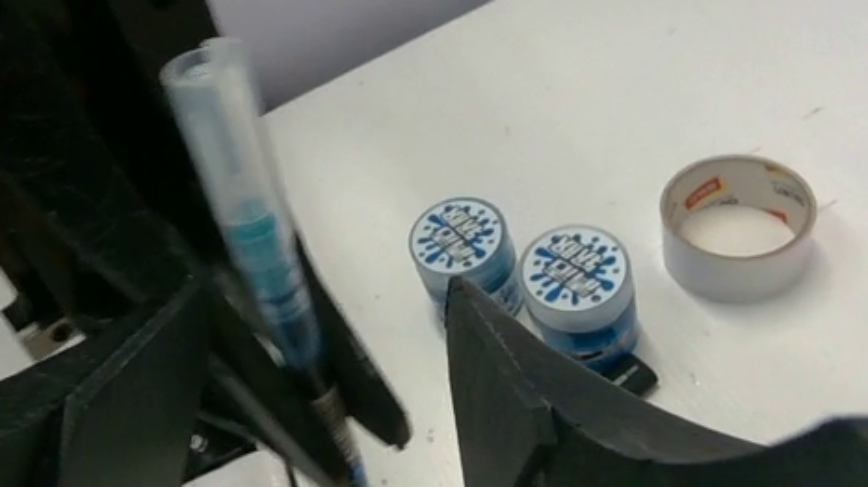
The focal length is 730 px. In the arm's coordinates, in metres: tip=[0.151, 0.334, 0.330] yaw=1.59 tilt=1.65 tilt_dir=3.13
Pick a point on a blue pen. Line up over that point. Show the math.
Blue pen: pixel (210, 86)
Where the gripper would land: (323, 294)
Offset right in the image ~ 0.004 m
Offset up in the image ~ -0.001 m
Image right, in the arm's axes = (cos(yaw), sin(yaw)) = (cos(1.59), sin(1.59)) = (-0.019, 1.000)
Image up, in the arm's axes = (-sin(yaw), cos(yaw)) = (-1.000, -0.019)
Move = offset right * image right + offset up * image up = 0.004 * (-0.019, 1.000) + (-0.001) * (-1.000, -0.019) = (0.001, 0.004) m
Target = tip + move = (0.151, 0.334) + (0.001, 0.004) = (0.152, 0.338) m
Distance to move = sqrt(0.001**2 + 0.004**2) = 0.004 m
Lined up already (within 0.02 m)? 0.004 < 0.02, so yes
